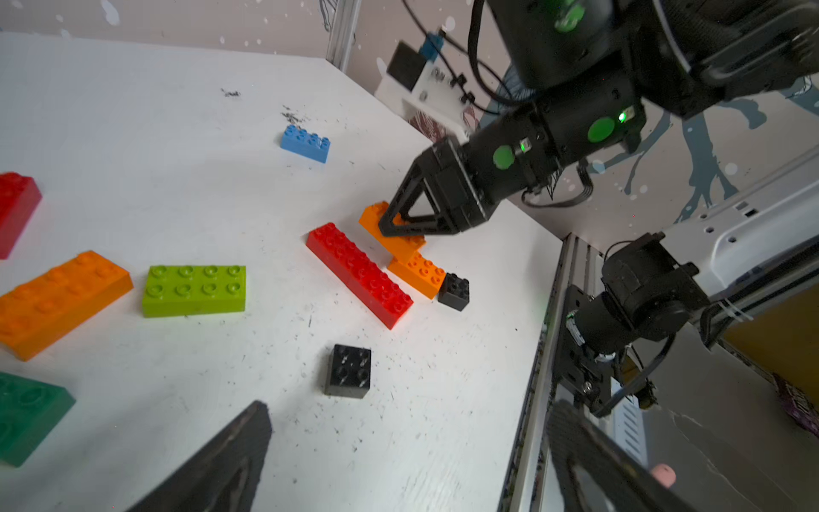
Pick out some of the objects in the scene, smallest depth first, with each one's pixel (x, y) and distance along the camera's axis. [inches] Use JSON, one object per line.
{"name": "green toy brick", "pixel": [179, 290], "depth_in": 8.2}
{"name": "black toy brick", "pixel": [349, 375], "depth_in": 8.8}
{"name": "red toy brick", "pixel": [383, 297], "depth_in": 11.2}
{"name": "black toy brick", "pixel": [454, 292], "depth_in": 13.1}
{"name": "blue toy brick", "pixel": [295, 140], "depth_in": 16.0}

